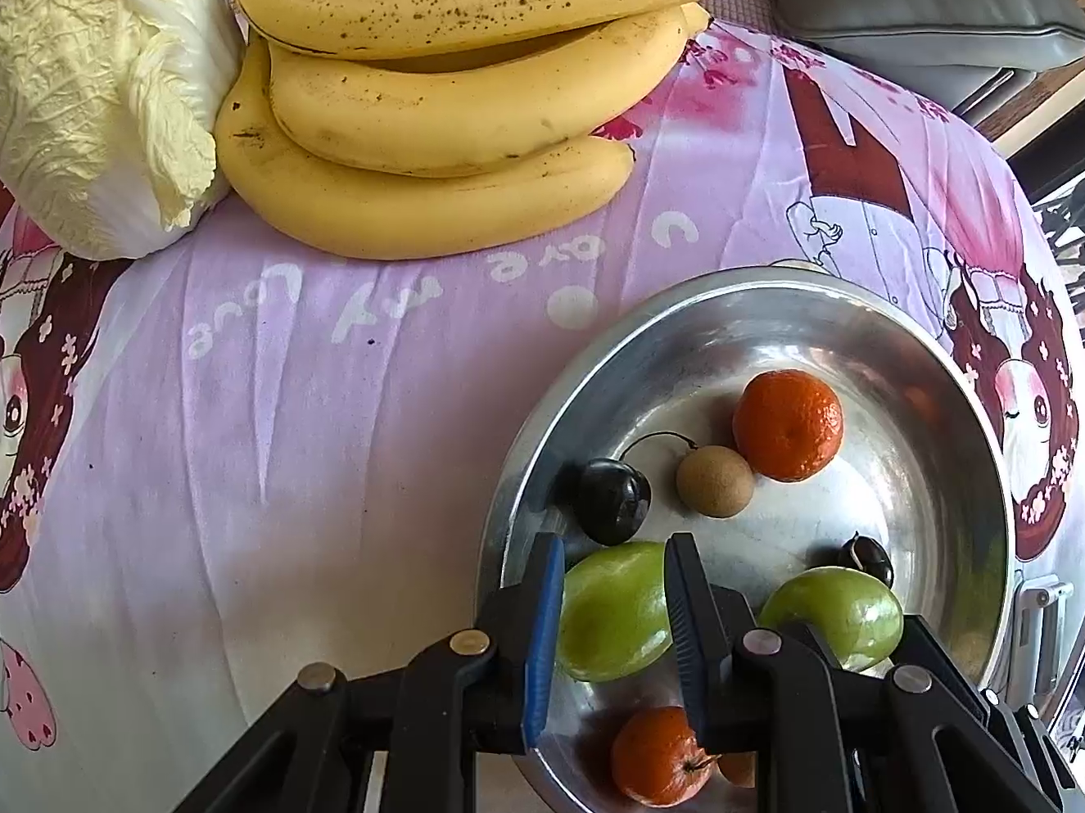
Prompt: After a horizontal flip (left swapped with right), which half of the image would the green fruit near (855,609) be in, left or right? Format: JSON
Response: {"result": "left"}

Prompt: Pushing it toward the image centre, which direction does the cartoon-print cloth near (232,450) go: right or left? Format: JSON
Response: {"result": "right"}

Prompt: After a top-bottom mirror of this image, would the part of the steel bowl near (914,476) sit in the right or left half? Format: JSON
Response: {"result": "right"}

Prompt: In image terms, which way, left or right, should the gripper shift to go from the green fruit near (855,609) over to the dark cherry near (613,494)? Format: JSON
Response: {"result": "left"}

